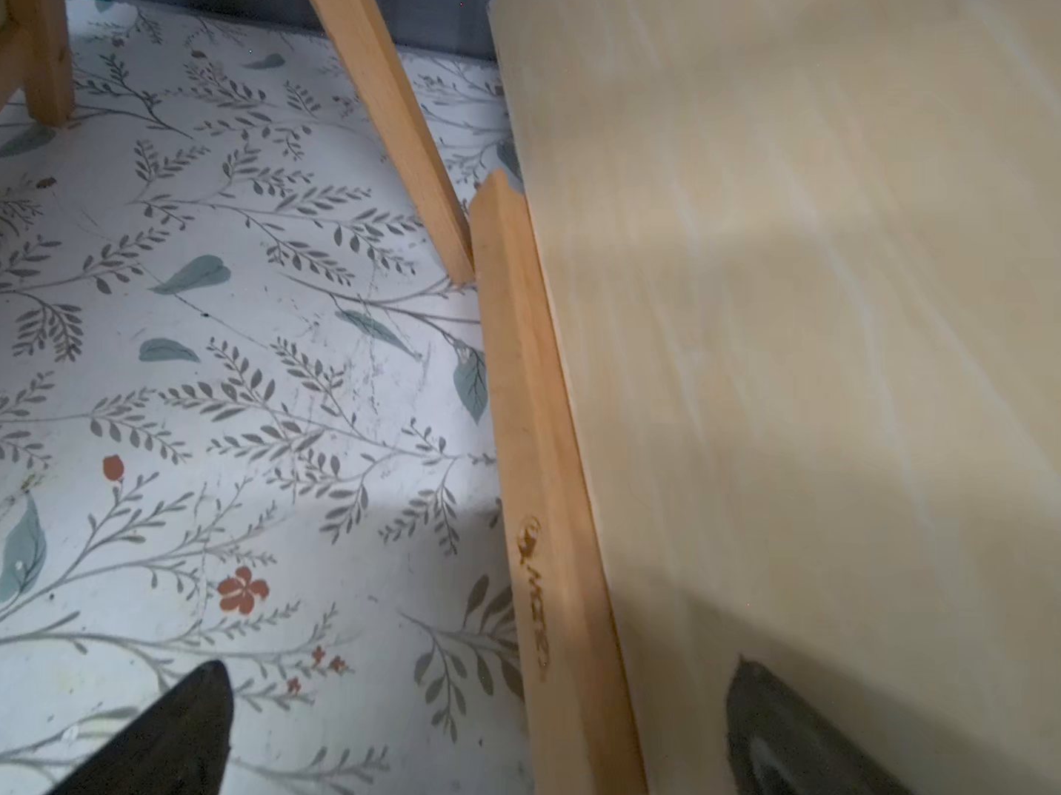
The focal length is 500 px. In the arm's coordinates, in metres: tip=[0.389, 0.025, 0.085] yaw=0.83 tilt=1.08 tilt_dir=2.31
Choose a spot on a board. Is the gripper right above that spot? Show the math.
Board: pixel (873, 358)
Spot straight below the gripper: (446, 726)
Error right in the image ≈ 0.057 m
Error up in the image ≈ 0.044 m
Image right, in the arm's axes = (cos(yaw), sin(yaw)) = (cos(0.83), sin(0.83)) = (0.675, 0.738)
Image up, in the arm's axes = (-sin(yaw), cos(yaw)) = (-0.738, 0.675)
Move = error right × image right + error up × image up = 0.057 × (0.675, 0.738) + 0.044 × (-0.738, 0.675) = (0.006, 0.072) m
New position = tip + move = (0.389, 0.025) + (0.006, 0.072) = (0.395, 0.097) m
Distance to move = √(0.006² + 0.072²) = 0.072 m
Lined up (within 0.02 m)? 0.072 ≥ 0.02, so no
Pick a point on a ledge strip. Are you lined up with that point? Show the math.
Ledge strip: pixel (536, 472)
Spot straight below the gripper: (446, 726)
Error right in the image ≈ 0.015 m
Error up in the image ≈ 0.055 m
Image right, in the arm's axes = (cos(yaw), sin(yaw)) = (cos(0.83), sin(0.83)) = (0.675, 0.738)
Image up, in the arm's axes = (-sin(yaw), cos(yaw)) = (-0.738, 0.675)
Move = error right × image right + error up × image up = 0.015 × (0.675, 0.738) + 0.055 × (-0.738, 0.675) = (-0.030, 0.048) m
New position = tip + move = (0.389, 0.025) + (-0.030, 0.048) = (0.359, 0.073) m
Distance to move = √((-0.030)² + 0.048²) = 0.057 m
Lined up (within 0.02 m)? 0.057 ≥ 0.02, so no
